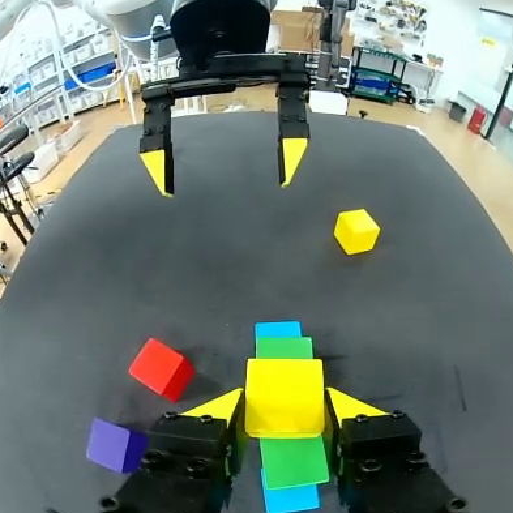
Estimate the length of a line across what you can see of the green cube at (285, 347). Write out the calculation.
True size ~ 3.0 cm
Edge pixels: (256, 347), (312, 347)
Size in pixels = 312 - 256 = 56 px
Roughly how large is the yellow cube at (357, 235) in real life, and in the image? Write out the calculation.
True size ~ 4.2 cm
Edge pixels: (353, 210), (360, 253)
Size in pixels = sqrt((360 - 353)**2 + (253 - 210)**2) = 44 px
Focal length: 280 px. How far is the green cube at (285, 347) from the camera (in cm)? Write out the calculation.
Depth = focal length * true size / size in pixels = 280 * 3.0 / 56 = 15.0 cm
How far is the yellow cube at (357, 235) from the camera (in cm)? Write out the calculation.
Depth = focal length * true size / size in pixels = 280 * 4.2 / 44 = 26.7 cm
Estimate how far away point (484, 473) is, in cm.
15.0
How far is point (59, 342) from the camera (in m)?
0.182
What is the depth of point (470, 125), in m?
3.129
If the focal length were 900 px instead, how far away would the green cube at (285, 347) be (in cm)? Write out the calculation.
Depth = focal length * true size / size in pixels = 900 * 3.0 / 56 = 48.2 cm
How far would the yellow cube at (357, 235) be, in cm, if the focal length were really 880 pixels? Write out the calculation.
Depth = focal length * true size / size in pixels = 880 * 4.2 / 44 = 84.0 cm
